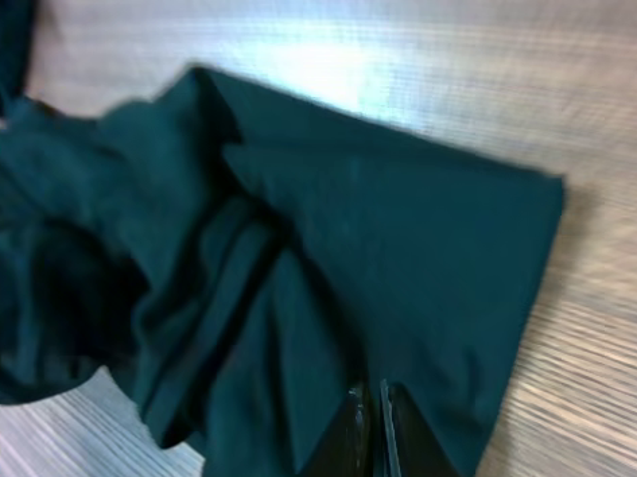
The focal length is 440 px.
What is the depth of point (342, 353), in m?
0.206
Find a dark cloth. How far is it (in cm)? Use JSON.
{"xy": [237, 247], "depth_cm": 21.8}
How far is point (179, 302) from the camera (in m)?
0.217
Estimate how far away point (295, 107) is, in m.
0.226
